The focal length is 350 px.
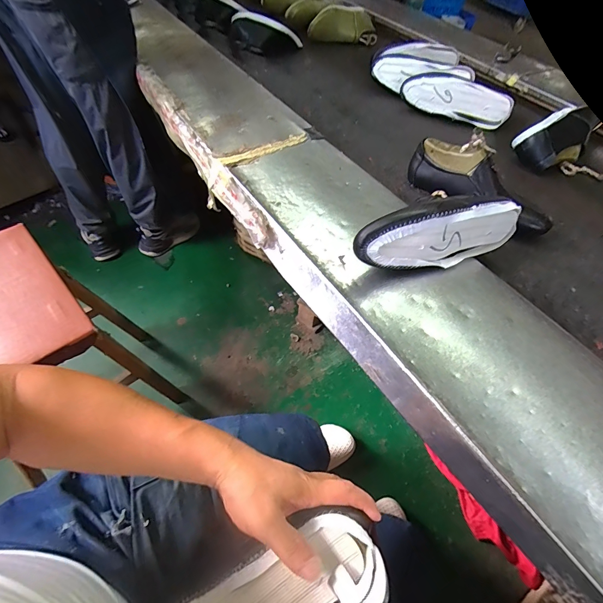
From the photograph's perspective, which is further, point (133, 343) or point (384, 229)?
point (133, 343)

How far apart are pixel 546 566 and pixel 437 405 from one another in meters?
0.165

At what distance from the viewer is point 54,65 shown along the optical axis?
33.01 inches

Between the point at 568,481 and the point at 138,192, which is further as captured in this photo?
the point at 138,192

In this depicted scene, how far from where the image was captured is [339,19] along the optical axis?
1.165m

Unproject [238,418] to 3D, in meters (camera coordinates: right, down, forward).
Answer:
(-0.099, 0.185, 0.548)

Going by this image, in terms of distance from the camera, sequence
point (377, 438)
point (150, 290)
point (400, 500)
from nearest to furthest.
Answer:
point (400, 500) < point (377, 438) < point (150, 290)

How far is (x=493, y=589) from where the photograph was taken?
826 millimetres

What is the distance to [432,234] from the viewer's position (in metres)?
0.450

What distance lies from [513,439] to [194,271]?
1256 mm

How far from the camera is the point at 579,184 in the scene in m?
0.752

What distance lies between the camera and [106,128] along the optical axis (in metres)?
0.962

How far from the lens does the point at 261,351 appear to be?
3.887 feet

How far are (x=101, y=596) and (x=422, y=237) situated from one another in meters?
0.499

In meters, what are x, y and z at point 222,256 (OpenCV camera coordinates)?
(-0.331, -0.189, 1.460)

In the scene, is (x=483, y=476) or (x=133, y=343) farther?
(x=133, y=343)

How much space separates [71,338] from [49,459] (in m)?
0.351

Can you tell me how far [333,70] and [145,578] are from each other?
48.74 inches

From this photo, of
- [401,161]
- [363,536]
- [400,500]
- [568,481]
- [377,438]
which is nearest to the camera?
[363,536]

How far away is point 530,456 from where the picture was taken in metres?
0.359

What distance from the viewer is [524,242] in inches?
24.35

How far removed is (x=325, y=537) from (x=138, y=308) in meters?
1.146

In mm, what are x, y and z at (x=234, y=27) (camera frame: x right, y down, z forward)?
(-202, -829, 1054)
